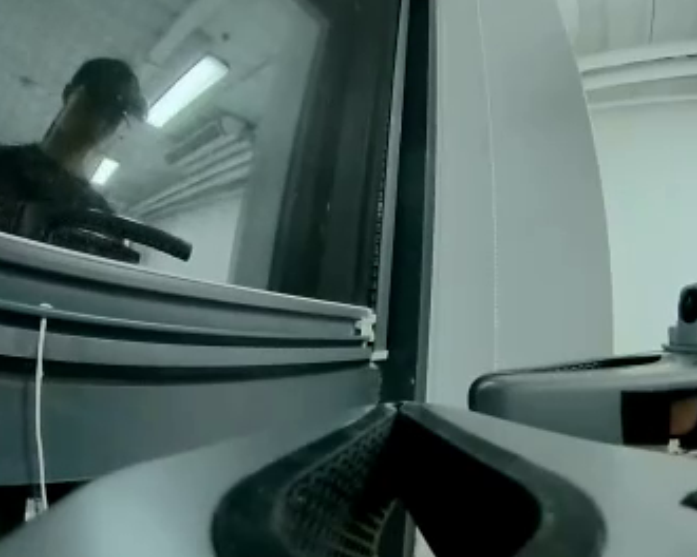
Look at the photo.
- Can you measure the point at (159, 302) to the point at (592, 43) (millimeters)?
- about 2298 millimeters
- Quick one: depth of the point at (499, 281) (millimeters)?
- about 371 millimeters
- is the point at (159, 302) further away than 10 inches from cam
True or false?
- false
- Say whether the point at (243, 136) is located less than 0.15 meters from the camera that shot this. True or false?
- false
